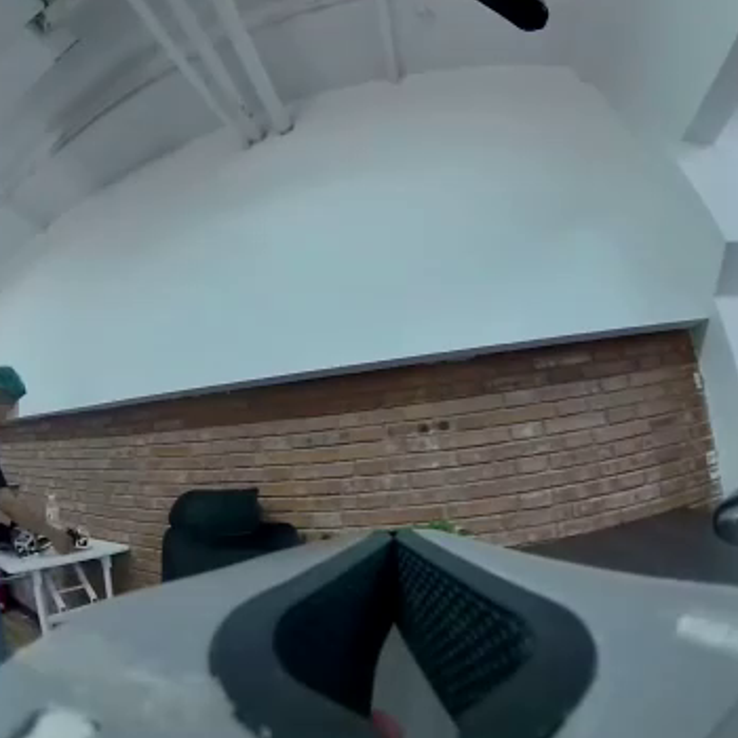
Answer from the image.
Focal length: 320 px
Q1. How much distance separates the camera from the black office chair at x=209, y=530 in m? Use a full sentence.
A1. As far as I can tell, the black office chair at x=209, y=530 is 0.923m from the camera.

